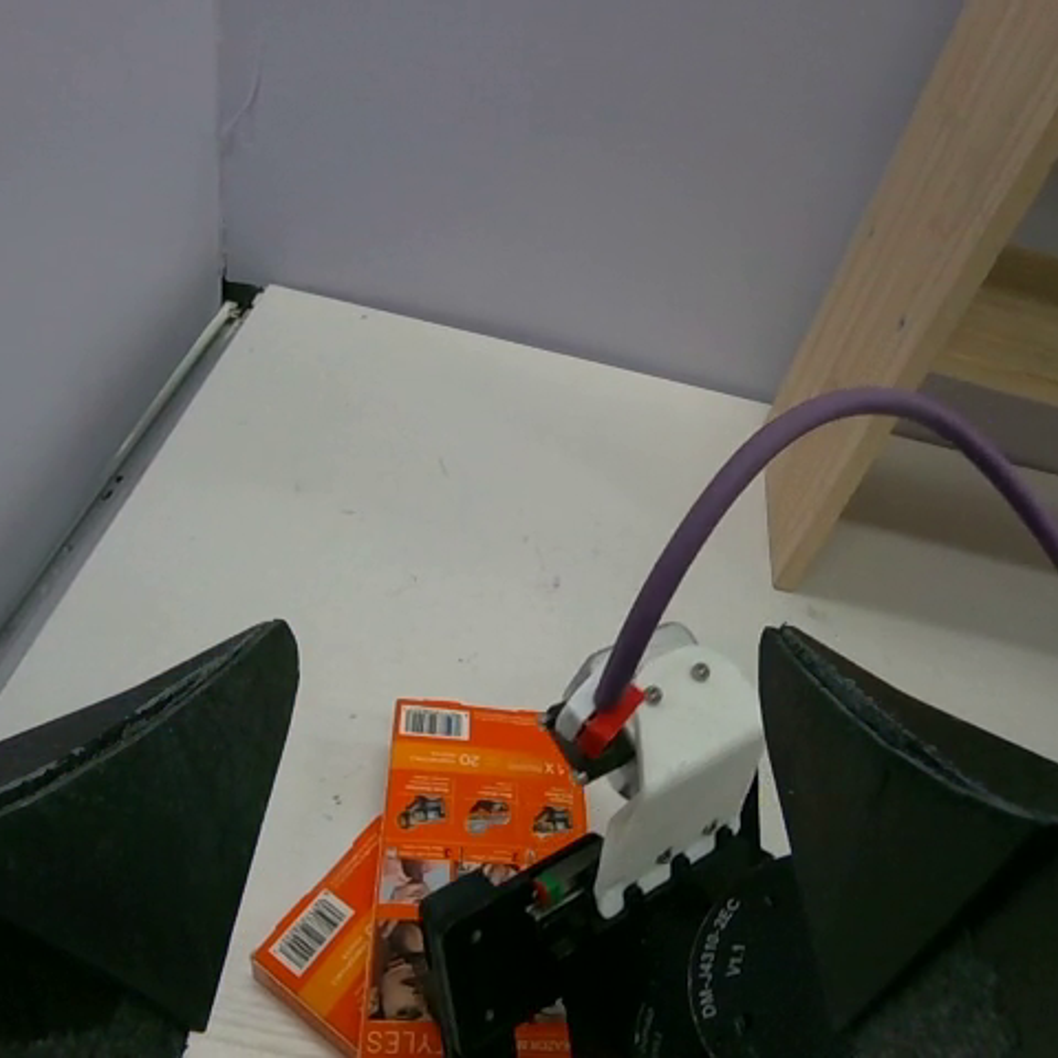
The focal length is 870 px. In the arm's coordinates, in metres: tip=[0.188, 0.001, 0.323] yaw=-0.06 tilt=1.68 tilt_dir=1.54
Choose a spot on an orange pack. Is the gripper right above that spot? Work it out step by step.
Orange pack: at (483, 792)
Where the gripper would land: (437, 934)
Error right in the image ≈ 0.025 m
Error up in the image ≈ 0.121 m
Image right, in the arm's axes = (cos(yaw), sin(yaw)) = (cos(-0.06), sin(-0.06)) = (0.998, -0.060)
Image up, in the arm's axes = (-sin(yaw), cos(yaw)) = (0.060, 0.998)
Move = error right · image right + error up · image up = 0.025 · (0.998, -0.060) + 0.121 · (0.060, 0.998) = (0.032, 0.119) m
Target = tip + move = (0.188, 0.001) + (0.032, 0.119) = (0.220, 0.120) m
Distance to move = √(0.032² + 0.119²) = 0.123 m
Lined up (within 0.02 m)? 0.123 ≥ 0.02, so no
